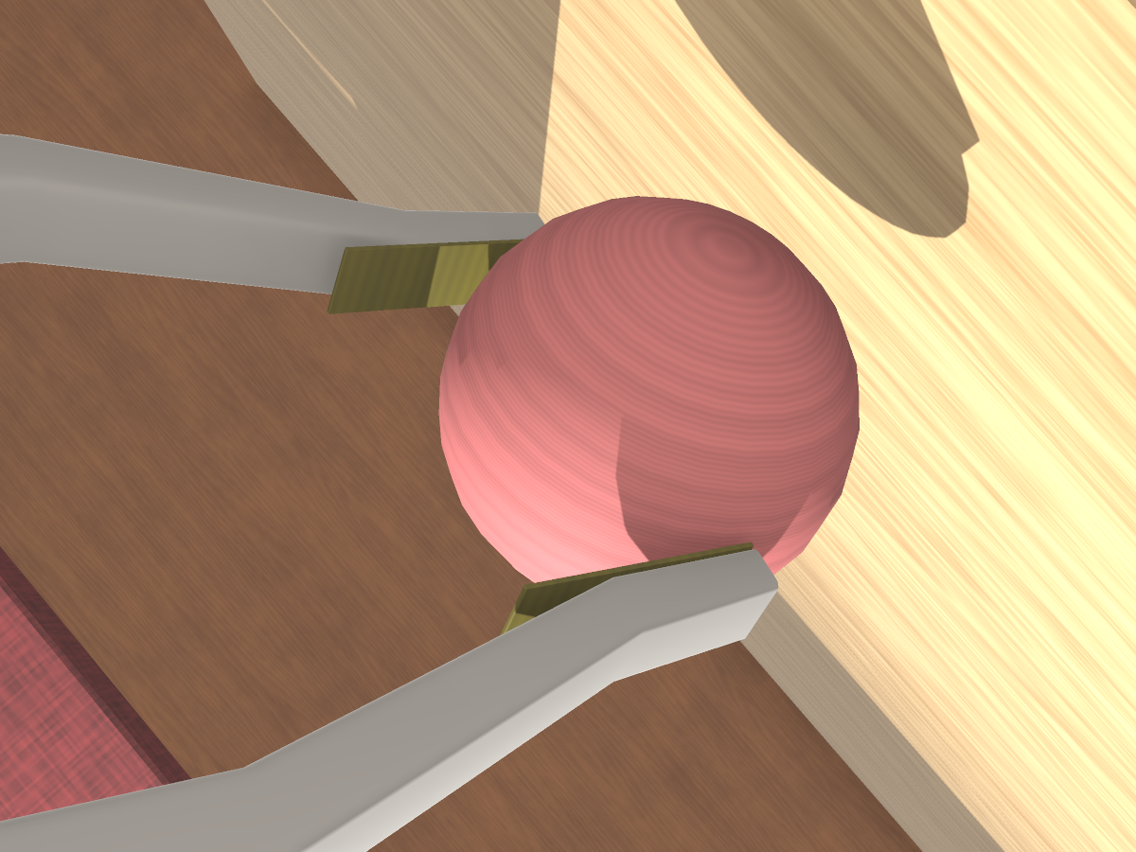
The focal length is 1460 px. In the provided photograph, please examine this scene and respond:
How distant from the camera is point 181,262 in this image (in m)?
0.23

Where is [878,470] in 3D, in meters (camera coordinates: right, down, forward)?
(0.085, 0.012, 0.401)

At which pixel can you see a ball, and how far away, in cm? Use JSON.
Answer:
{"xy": [647, 392], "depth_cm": 20.1}

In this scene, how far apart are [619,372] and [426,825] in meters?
1.24

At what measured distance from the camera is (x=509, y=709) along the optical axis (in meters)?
0.17

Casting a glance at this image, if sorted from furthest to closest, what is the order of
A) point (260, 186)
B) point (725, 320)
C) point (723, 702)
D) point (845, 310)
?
1. point (723, 702)
2. point (845, 310)
3. point (260, 186)
4. point (725, 320)

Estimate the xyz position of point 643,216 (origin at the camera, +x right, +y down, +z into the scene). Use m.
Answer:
(0.011, -0.031, 0.217)

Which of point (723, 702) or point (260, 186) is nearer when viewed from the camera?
point (260, 186)

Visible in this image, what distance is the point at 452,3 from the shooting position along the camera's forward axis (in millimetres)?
426

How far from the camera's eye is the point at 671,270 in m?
0.21

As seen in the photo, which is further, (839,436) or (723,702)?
(723,702)

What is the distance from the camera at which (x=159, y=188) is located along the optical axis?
0.22 metres

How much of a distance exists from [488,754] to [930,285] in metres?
0.13

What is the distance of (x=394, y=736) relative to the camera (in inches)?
6.55

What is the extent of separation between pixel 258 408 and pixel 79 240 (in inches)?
47.75

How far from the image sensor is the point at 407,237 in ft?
0.77

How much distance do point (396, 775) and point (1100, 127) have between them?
112mm

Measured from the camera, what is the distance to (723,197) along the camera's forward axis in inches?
13.15
